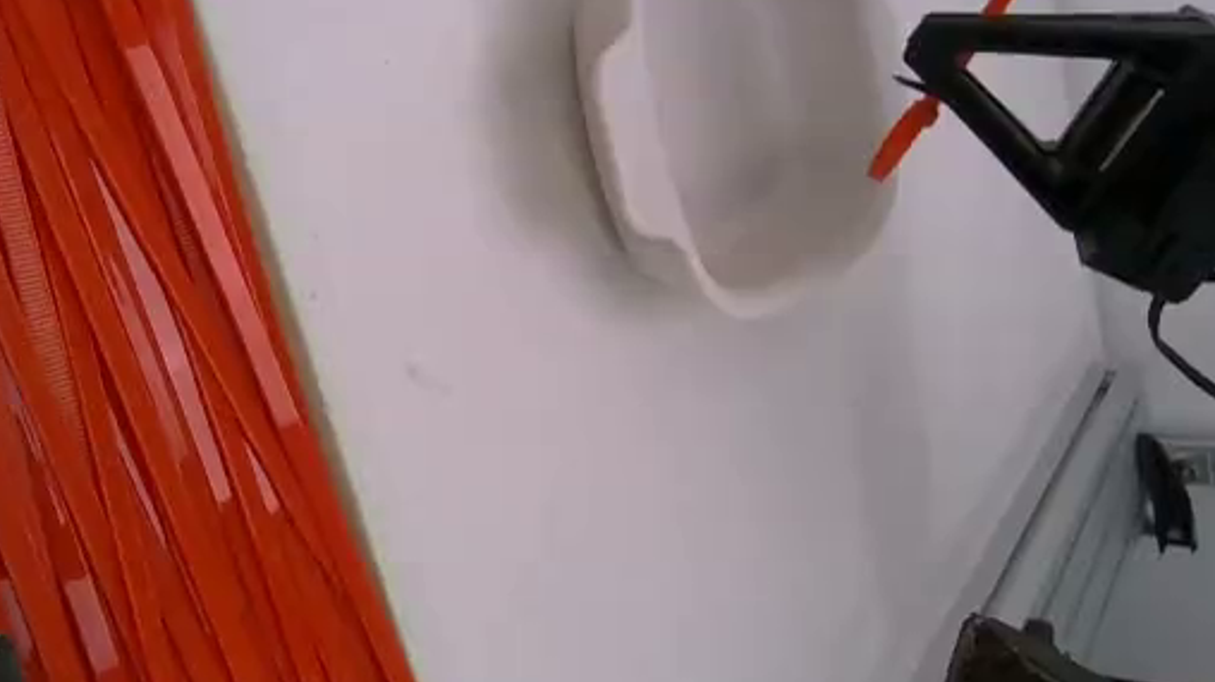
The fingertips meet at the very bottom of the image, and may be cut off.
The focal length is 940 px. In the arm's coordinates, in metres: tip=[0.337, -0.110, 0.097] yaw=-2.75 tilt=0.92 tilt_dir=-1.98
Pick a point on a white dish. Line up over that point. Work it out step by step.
White dish: pixel (735, 41)
Spot straight below the gripper: (59, 574)
Offset right in the picture ≈ 0.271 m
Offset up in the picture ≈ 0.198 m
Picture right, in the arm's axes = (cos(yaw), sin(yaw)) = (cos(-2.75), sin(-2.75)) = (-0.924, -0.382)
Picture up, in the arm's axes = (-sin(yaw), cos(yaw)) = (0.382, -0.924)
Move = offset right · picture right + offset up · picture up = 0.271 · (-0.924, -0.382) + 0.198 · (0.382, -0.924) = (-0.175, -0.286) m
Target = tip + move = (0.337, -0.110) + (-0.175, -0.286) = (0.162, -0.396) m
Length of the move = √((-0.175)² + (-0.286)²) = 0.335 m
Already lined up (within 0.02 m)? 0.335 ≥ 0.02, so no
